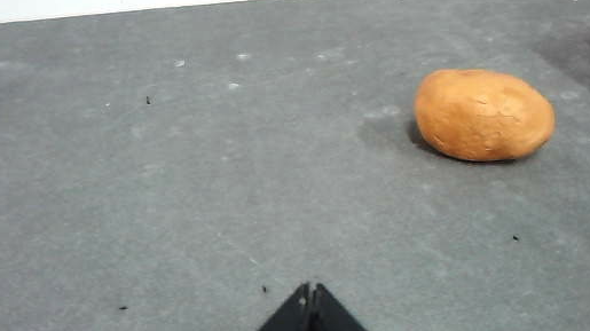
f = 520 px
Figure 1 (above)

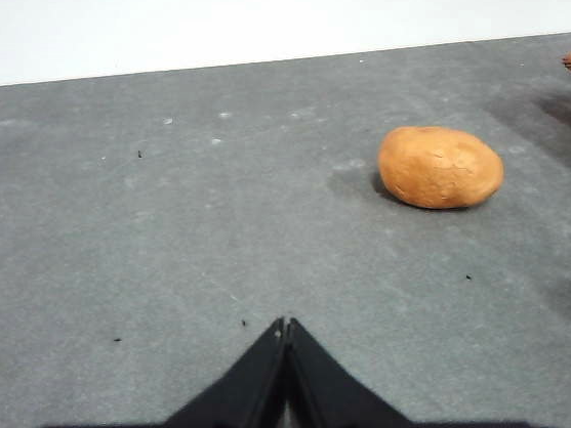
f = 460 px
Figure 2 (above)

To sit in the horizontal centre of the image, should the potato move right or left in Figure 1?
left
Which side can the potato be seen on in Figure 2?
right
